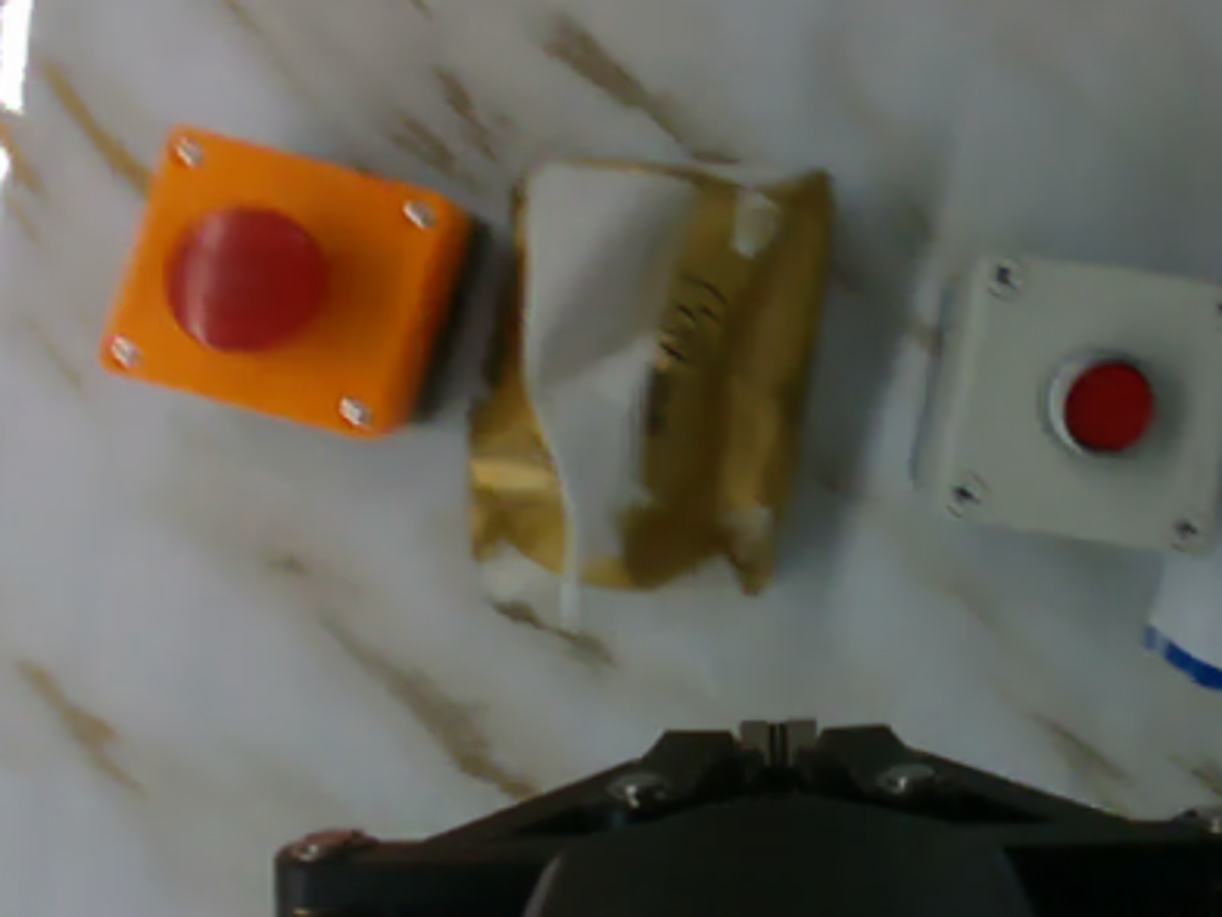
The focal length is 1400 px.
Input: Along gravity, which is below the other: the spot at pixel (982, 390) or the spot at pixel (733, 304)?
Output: The spot at pixel (733, 304)
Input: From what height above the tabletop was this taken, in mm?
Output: 453 mm
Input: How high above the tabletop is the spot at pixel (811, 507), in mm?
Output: 0 mm
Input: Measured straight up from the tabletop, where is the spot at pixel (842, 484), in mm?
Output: 0 mm
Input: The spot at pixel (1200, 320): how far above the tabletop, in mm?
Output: 83 mm
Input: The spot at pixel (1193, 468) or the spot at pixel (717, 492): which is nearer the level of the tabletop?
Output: The spot at pixel (717, 492)
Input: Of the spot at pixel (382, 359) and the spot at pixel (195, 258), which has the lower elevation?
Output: The spot at pixel (382, 359)
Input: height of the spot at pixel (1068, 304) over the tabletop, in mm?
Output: 83 mm
